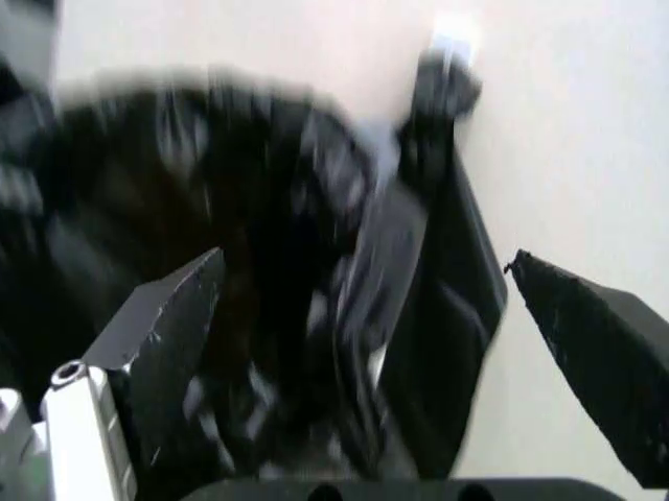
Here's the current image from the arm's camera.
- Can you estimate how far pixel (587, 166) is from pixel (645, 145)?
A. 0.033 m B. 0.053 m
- B
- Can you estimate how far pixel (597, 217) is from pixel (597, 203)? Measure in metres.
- 0.012 m
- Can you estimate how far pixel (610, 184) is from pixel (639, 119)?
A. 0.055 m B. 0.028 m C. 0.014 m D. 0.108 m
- A
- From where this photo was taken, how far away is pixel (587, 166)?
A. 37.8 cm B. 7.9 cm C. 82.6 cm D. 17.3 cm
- A
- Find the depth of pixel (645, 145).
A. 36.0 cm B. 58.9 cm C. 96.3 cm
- A
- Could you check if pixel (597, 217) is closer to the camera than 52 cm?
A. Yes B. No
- A
